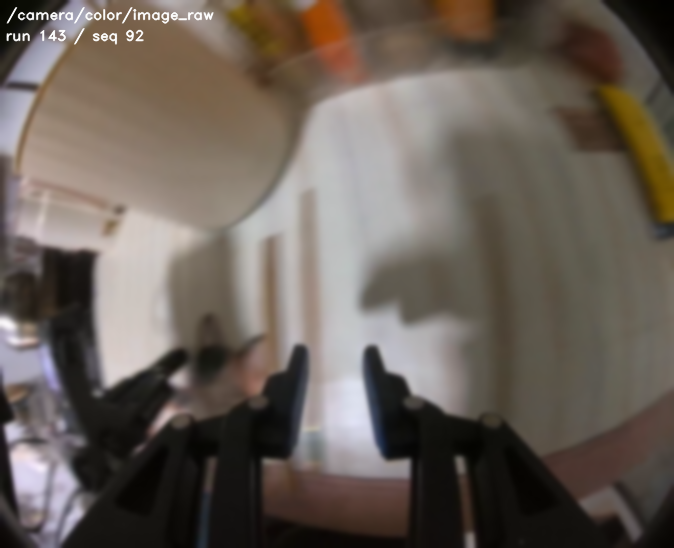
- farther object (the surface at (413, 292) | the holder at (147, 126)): The surface at (413, 292)
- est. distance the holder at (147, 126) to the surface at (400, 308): 19.6 cm
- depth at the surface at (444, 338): 16.2 cm
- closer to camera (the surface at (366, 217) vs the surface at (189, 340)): The surface at (366, 217)
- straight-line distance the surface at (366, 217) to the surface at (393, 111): 10.3 cm
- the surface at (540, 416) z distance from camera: 12.8 cm
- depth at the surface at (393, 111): 18.2 cm
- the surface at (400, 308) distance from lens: 17.5 cm
